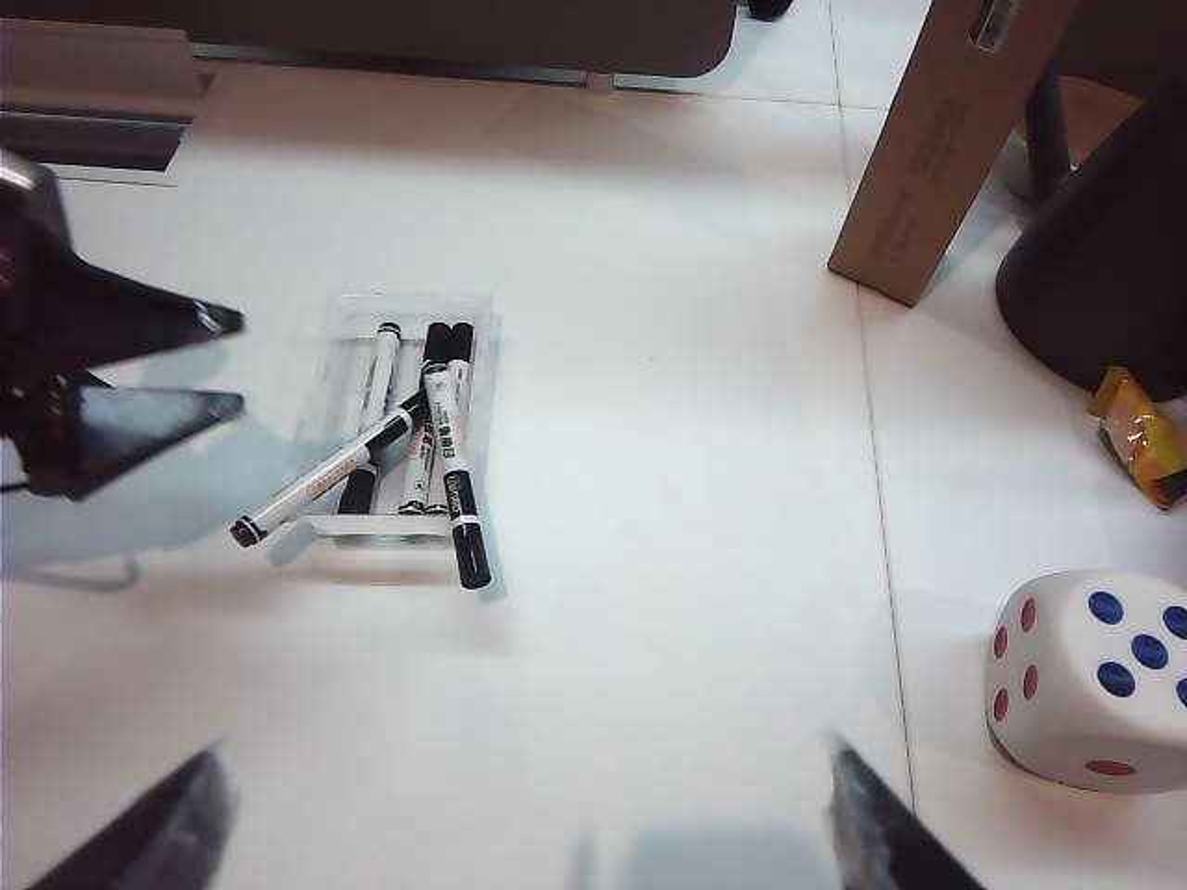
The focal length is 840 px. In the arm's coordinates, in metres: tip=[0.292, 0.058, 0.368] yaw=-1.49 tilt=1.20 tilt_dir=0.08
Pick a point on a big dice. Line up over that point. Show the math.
Big dice: at (1085, 675)
Where the gripper would land: below the image
Gap right in the image ≈ 0.214 m
Gap up in the image ≈ 0.118 m
Image right, in the arm's axes = (cos(yaw), sin(yaw)) = (cos(-1.49), sin(-1.49)) = (0.081, -0.997)
Image up, in the arm's axes = (-sin(yaw), cos(yaw)) = (0.997, 0.081)
Move = gap right · image right + gap up · image up = 0.214 · (0.081, -0.997) + 0.118 · (0.997, 0.081) = (0.135, -0.204) m
Target = tip + move = (0.292, 0.058) + (0.135, -0.204) = (0.427, -0.146) m
Length of the move = √(0.135² + (-0.204)²) = 0.245 m
Lined up to begin with (within 0.02 m)? 0.245 ≥ 0.02, so no
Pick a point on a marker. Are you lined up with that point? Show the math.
Marker: at (253, 527)
Where the gripper would land: below the image
Gap right in the image ≈ -0.171 m
Gap up in the image ≈ 0.190 m
Image right, in the arm's axes = (cos(yaw), sin(yaw)) = (cos(-1.49), sin(-1.49)) = (0.081, -0.997)
Image up, in the arm's axes = (-sin(yaw), cos(yaw)) = (0.997, 0.081)
Move = gap right · image right + gap up · image up = -0.171 · (0.081, -0.997) + 0.190 · (0.997, 0.081) = (0.176, 0.186) m
Target = tip + move = (0.292, 0.058) + (0.176, 0.186) = (0.468, 0.244) m
Length of the move = √(0.176² + 0.186²) = 0.256 m
Lined up (within 0.02 m)? 0.256 ≥ 0.02, so no
